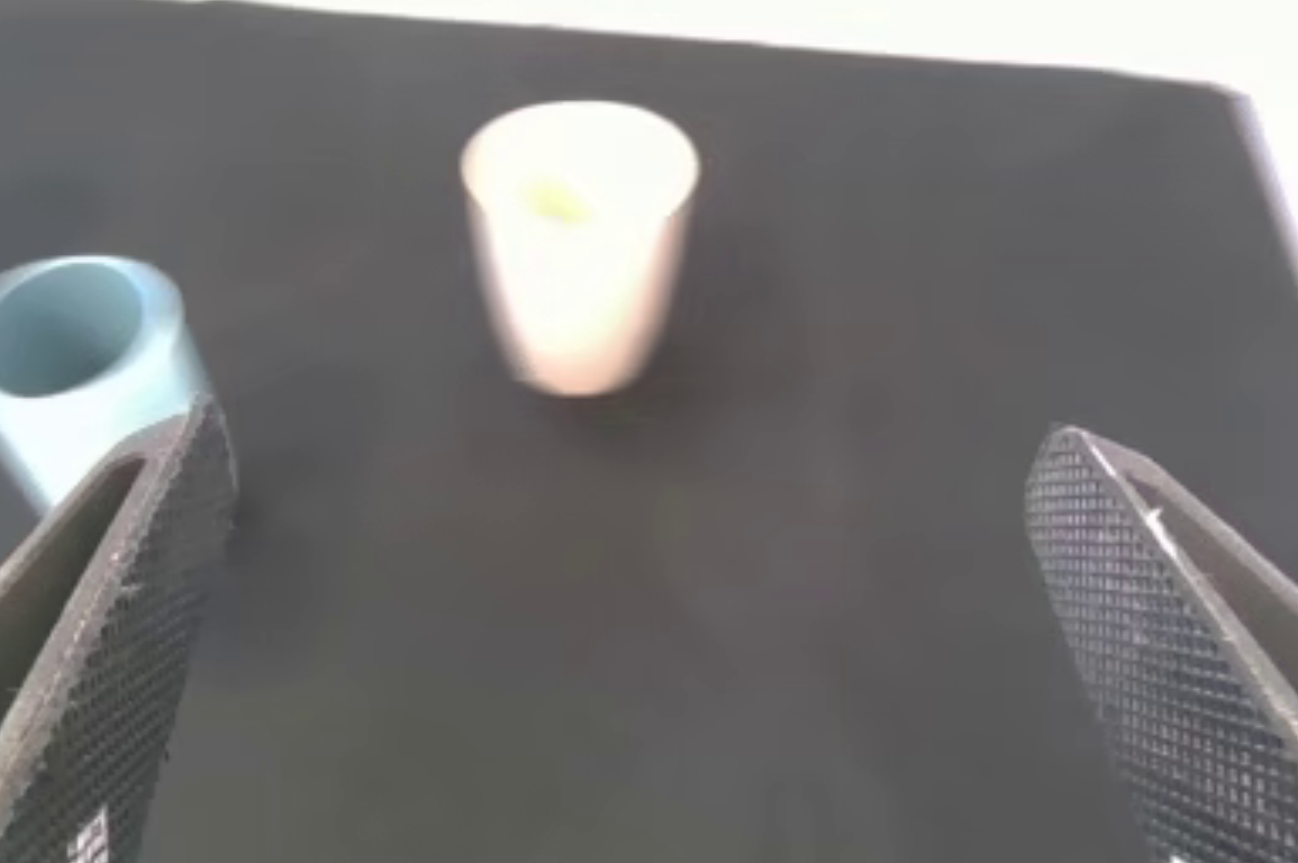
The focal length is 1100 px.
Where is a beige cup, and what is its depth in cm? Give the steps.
Pixel: (574, 166)
Edge pixels: (579, 102), (579, 392)
Apparent size = 392 − 102 = 290 px
Actual size ≈ 11.8 cm
Depth = focal length × actual size / apparent size = 1100 × 11.8 / 290 = 44.8 cm
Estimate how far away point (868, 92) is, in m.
0.62
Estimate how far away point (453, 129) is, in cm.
59.9
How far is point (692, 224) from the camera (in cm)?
55.4
